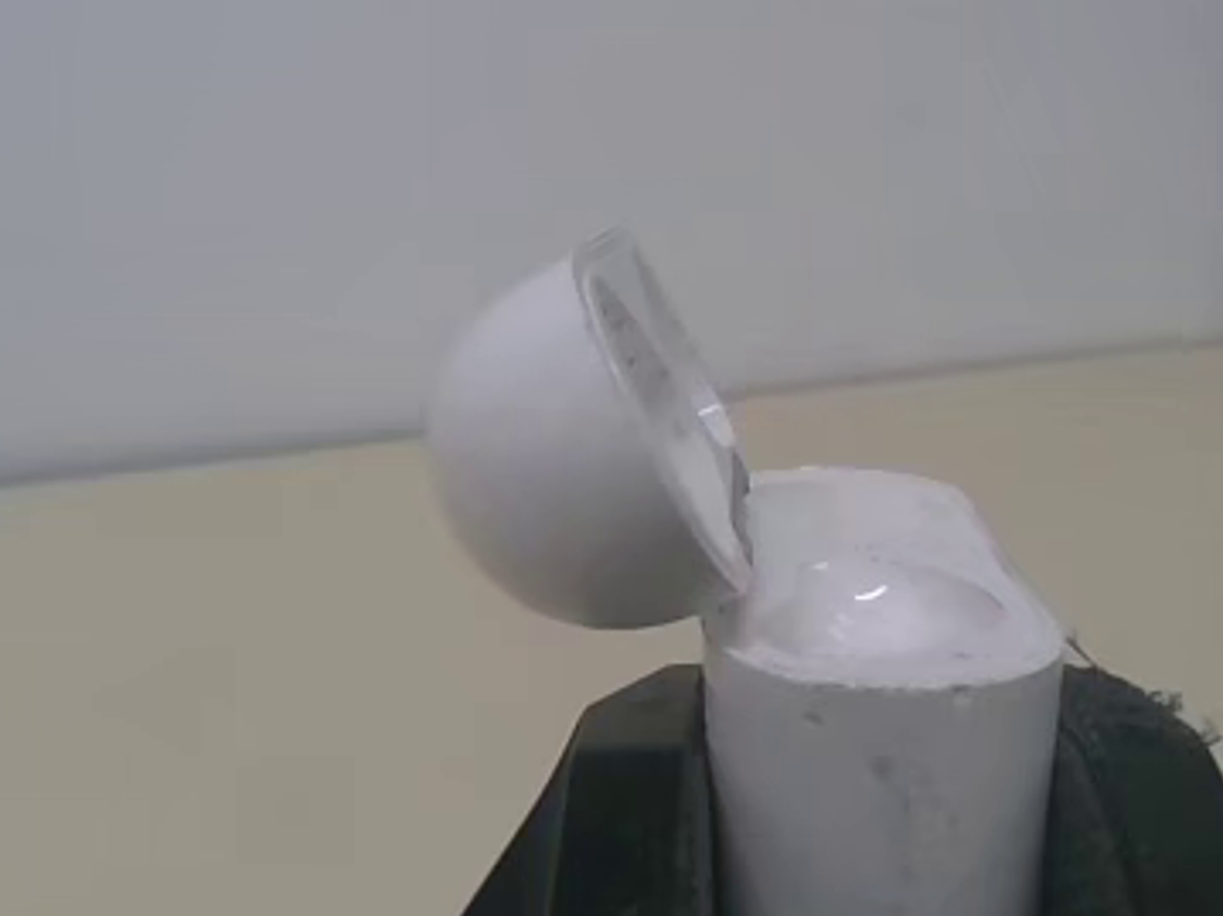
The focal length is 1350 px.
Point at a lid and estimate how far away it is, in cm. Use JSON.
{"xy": [584, 447], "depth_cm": 7.0}
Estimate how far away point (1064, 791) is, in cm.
7.7
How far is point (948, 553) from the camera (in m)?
0.082
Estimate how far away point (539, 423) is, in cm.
6.9
